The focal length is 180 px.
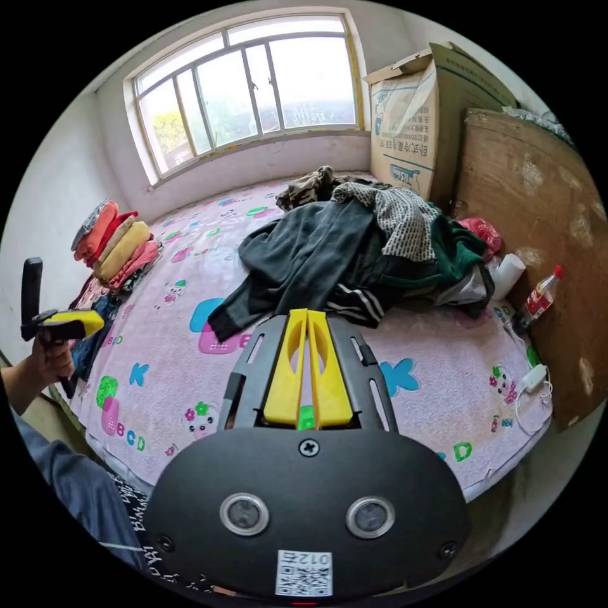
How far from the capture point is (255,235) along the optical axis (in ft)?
2.583

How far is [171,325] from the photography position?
1.891 feet

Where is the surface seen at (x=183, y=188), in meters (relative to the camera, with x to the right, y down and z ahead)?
(-1.767, -1.766, 1.846)

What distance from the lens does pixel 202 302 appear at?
2.073 ft

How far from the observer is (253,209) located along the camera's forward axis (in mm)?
1219

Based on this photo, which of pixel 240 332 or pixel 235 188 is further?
pixel 235 188

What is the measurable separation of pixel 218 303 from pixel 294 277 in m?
0.316

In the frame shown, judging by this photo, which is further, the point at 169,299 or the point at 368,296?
the point at 169,299

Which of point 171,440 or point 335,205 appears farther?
point 335,205

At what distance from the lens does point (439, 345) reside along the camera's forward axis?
0.411 meters

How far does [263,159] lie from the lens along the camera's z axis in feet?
5.614

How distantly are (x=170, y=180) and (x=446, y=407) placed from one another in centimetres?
341.6

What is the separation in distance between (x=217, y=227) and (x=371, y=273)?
115.6cm

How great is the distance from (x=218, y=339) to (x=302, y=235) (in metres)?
0.483

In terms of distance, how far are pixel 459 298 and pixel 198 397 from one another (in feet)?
2.637

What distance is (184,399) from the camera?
1.270 ft

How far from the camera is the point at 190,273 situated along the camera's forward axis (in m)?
0.779

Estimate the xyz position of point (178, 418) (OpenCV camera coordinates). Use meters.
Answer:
(-0.343, 0.290, 0.351)

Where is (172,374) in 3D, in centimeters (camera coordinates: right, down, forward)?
(-41.4, 20.0, 43.9)

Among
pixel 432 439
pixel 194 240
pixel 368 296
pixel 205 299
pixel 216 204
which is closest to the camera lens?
pixel 432 439

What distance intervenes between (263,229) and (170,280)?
566 millimetres

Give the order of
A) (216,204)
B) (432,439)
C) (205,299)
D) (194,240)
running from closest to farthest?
1. (432,439)
2. (205,299)
3. (194,240)
4. (216,204)

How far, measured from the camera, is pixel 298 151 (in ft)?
5.394
